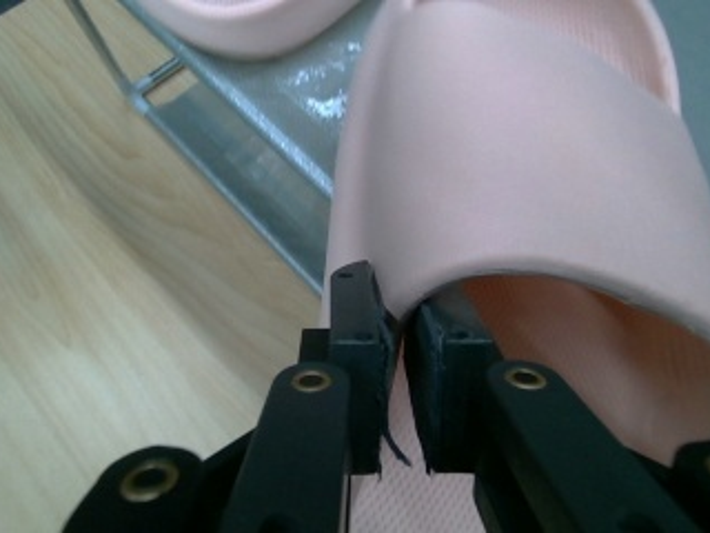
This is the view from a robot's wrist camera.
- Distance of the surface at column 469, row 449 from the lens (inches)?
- About 3.1 in from the camera.
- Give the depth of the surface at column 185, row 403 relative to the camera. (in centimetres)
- About 34.1 cm from the camera.
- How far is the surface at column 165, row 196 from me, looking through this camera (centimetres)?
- Its depth is about 39.4 cm.
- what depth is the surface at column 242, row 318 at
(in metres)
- I'd say 0.361 m.
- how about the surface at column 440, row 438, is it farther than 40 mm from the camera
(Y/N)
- Y
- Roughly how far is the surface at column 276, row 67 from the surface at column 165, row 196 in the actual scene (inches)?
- Looks like 9.1 in.
